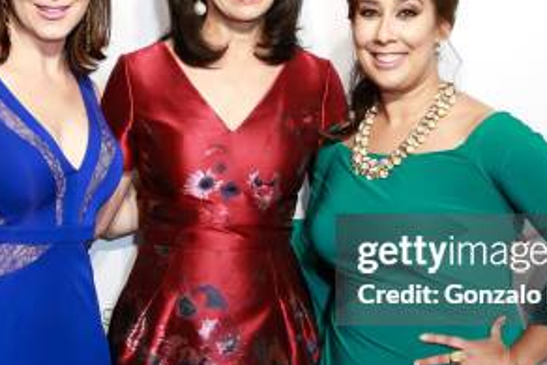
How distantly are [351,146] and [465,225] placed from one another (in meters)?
0.29

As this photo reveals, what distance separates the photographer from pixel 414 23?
1746 millimetres

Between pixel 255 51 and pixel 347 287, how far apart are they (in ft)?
1.82

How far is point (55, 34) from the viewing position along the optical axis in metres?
1.73

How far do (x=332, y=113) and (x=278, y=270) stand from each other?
0.37m

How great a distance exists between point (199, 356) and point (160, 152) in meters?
0.42

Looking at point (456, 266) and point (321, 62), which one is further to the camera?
point (321, 62)

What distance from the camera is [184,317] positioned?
74.1 inches

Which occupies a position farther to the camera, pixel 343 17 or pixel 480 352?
pixel 343 17

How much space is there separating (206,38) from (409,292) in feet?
2.28

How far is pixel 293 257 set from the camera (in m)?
2.03

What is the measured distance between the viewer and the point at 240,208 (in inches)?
74.9

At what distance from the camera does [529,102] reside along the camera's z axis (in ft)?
7.74

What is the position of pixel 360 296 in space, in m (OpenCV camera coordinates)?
(0.16, 0.22, 1.77)

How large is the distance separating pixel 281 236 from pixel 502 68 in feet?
2.55

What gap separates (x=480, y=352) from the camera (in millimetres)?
1752

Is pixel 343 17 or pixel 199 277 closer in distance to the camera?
pixel 199 277

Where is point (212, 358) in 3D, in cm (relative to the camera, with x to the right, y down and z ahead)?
(-12, 35, 187)

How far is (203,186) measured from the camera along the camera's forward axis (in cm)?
189

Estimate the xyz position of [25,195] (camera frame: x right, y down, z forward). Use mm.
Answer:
(-444, 24, 1638)

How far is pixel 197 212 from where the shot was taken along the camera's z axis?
190 centimetres
